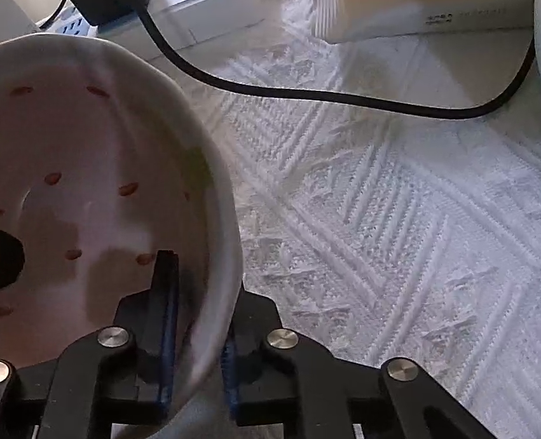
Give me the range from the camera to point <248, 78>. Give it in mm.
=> Approximately 171 mm
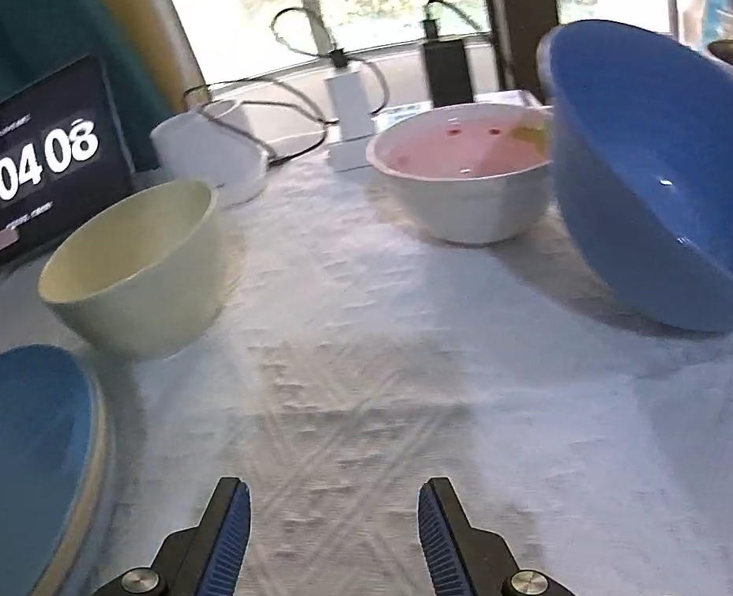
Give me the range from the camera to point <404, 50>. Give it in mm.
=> Approximately 1801 mm
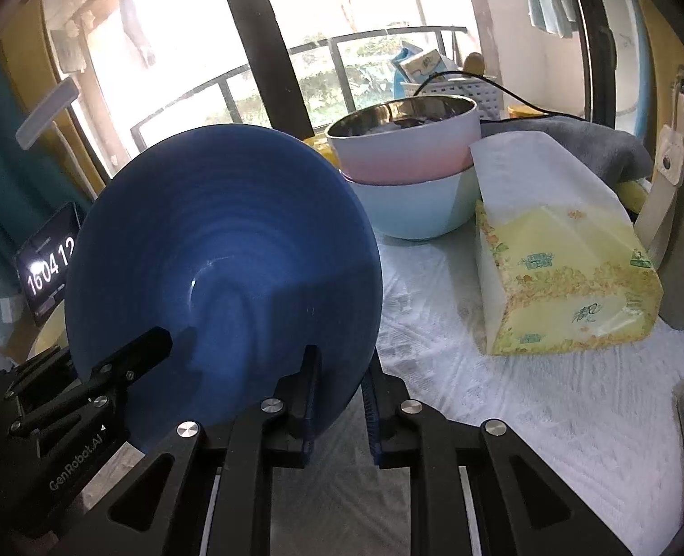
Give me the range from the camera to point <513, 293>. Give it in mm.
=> Approximately 107 mm
